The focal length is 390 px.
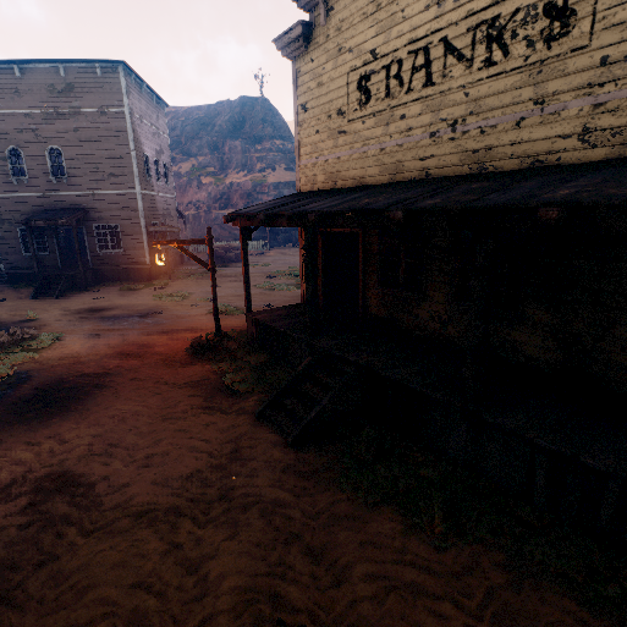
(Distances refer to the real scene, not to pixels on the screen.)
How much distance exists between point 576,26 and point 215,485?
317 inches

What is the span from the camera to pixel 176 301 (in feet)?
57.7

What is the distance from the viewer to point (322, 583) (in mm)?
4019

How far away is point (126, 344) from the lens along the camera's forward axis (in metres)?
11.9

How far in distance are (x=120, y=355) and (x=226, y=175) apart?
1678 inches

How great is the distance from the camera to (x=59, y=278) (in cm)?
1988

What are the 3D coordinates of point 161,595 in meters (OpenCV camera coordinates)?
(-1.56, 2.90, 3.92)

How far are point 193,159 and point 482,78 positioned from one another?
53434 millimetres

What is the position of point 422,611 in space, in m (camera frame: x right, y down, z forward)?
(1.04, 2.86, 3.71)

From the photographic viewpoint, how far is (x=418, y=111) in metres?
7.65

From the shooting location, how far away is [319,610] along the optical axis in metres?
3.72

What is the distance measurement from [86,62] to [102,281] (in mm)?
11000

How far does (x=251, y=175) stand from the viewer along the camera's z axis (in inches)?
1882

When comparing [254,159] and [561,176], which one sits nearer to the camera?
[561,176]

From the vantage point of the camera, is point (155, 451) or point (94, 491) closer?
point (94, 491)

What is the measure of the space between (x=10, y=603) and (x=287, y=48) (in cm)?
1204

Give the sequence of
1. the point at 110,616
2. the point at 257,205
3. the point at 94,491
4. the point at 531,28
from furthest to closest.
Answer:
the point at 257,205
the point at 531,28
the point at 94,491
the point at 110,616

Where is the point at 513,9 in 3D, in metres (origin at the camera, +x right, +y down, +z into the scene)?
(2.99, -4.55, 6.01)

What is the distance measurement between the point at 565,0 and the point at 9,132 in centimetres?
2447

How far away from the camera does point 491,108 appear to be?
256 inches

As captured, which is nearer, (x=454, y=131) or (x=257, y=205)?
(x=454, y=131)

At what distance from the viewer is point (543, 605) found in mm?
3766

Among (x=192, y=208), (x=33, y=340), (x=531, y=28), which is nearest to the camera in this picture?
(x=531, y=28)
